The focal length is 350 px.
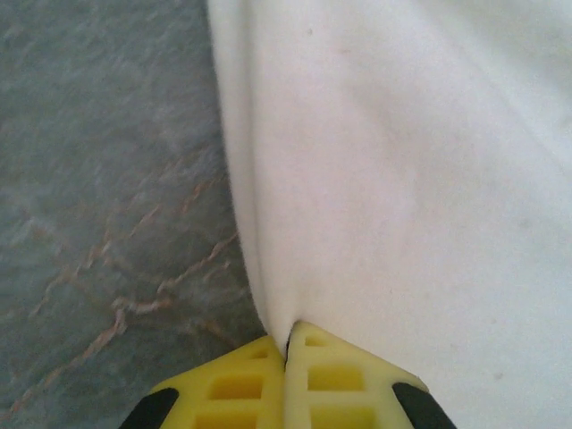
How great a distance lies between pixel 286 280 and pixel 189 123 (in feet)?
0.156

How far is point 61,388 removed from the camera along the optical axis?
90mm

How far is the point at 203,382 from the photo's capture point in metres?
0.067

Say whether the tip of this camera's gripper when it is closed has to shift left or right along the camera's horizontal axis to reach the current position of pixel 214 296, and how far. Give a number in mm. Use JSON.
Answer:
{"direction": "left", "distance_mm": 19}

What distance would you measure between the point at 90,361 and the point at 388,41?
0.375 ft

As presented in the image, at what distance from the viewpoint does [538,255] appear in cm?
10.9

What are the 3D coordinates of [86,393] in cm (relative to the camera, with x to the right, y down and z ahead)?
(-5.1, 4.7, 9.2)

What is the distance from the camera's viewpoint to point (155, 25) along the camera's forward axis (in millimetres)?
83

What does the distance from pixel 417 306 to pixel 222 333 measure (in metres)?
0.057

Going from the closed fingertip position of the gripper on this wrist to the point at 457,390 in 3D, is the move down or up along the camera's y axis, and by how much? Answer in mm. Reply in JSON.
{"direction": "down", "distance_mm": 19}

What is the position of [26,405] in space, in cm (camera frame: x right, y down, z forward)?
(-6.5, 4.8, 8.9)

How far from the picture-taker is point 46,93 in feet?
0.265

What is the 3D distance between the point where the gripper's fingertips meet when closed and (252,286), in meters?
0.018

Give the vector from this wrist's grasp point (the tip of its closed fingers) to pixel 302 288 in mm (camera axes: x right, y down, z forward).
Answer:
(4, -15, 2)

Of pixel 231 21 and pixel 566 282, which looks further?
pixel 566 282

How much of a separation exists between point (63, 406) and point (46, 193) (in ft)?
0.182

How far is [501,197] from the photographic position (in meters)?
0.104

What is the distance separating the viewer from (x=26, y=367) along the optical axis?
3.46 inches

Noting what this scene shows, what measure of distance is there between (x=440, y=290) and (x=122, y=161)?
9.5cm

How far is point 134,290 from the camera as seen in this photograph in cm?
9.0

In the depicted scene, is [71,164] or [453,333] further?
[453,333]

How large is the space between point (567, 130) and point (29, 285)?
0.512 feet

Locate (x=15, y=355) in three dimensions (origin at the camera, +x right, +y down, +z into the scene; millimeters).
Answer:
(-66, 35, 87)

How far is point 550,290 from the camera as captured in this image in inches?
4.35

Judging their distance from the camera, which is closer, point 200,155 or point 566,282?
point 200,155
